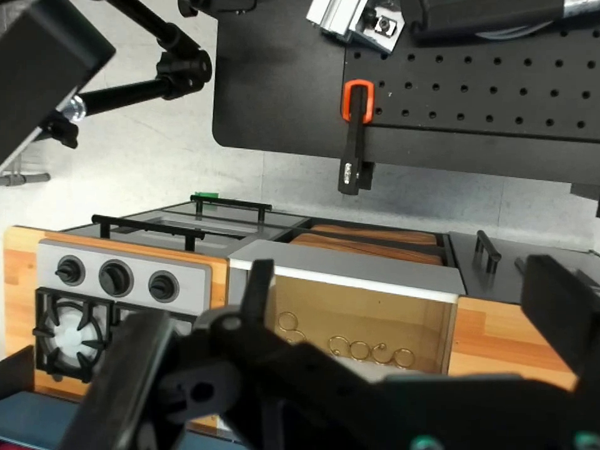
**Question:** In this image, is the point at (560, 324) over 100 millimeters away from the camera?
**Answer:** yes

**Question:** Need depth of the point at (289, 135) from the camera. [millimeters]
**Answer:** 478 millimeters

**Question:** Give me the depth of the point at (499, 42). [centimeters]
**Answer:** 38.7 centimeters

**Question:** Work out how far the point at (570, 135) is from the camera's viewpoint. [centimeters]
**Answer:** 37.9 centimeters

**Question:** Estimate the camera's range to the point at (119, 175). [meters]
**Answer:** 1.415 meters

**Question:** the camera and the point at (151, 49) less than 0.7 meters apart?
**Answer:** no

